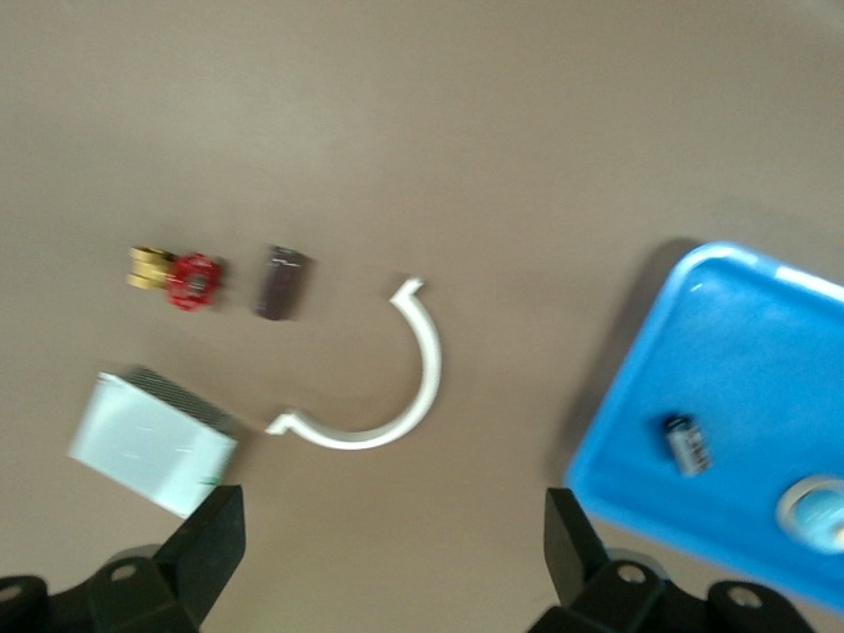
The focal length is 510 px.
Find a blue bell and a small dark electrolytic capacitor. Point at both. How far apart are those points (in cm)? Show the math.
Blue bell: pixel (820, 508), depth ≈ 45.5 cm
Small dark electrolytic capacitor: pixel (686, 443), depth ≈ 45.0 cm
Offset across the image ≈ 13.7 cm
Depth offset = 45.5 - 45.0 = 0.5 cm
Total distance = sqrt(offset across the image^2 + depth offset^2) = sqrt(13.7^2 + 0.5^2) = 13.7 cm
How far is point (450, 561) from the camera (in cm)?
51.7
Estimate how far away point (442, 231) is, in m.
0.447
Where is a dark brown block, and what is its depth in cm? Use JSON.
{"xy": [280, 281], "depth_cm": 44.1}
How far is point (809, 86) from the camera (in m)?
0.402
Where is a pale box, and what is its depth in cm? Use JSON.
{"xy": [152, 442], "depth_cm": 47.1}
